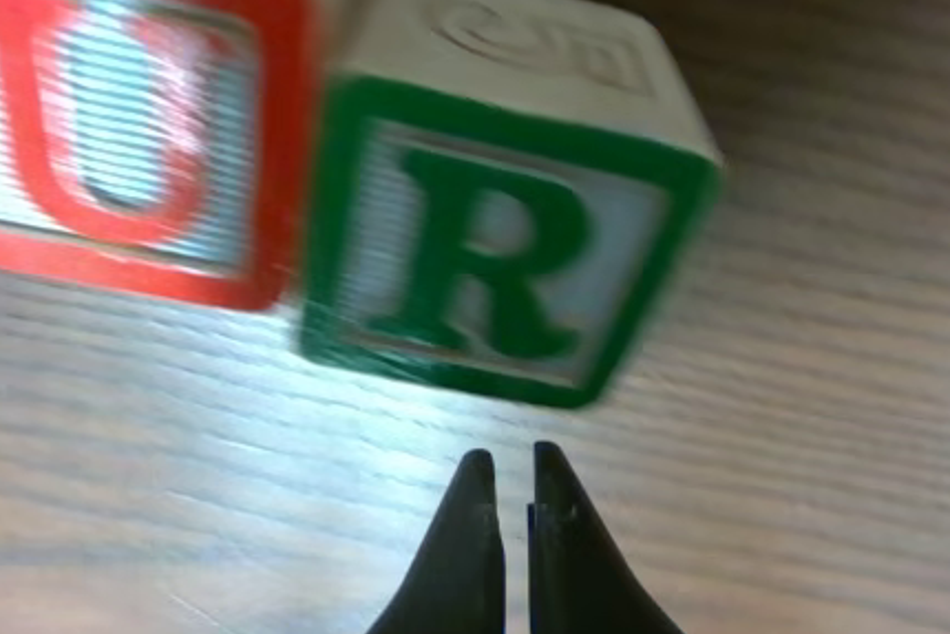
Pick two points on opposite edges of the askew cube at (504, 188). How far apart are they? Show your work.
Physical size: about 3.0 cm
Edge pixels: (319, 151), (694, 226)
Apparent size = sqrt((694 - 319)^2 + (226 - 151)^2) = 382 px
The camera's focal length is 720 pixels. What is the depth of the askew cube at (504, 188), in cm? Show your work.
Distance from the camera = focal length * physical size / apparent size = 720 * 3.0 / 382 = 5.7 cm
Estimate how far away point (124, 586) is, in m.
0.148
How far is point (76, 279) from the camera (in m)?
0.061
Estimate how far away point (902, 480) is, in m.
0.126
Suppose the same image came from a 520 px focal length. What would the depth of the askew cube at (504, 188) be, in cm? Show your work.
Distance from the camera = focal length * physical size / apparent size = 520 * 3.0 / 382 = 4.1 cm
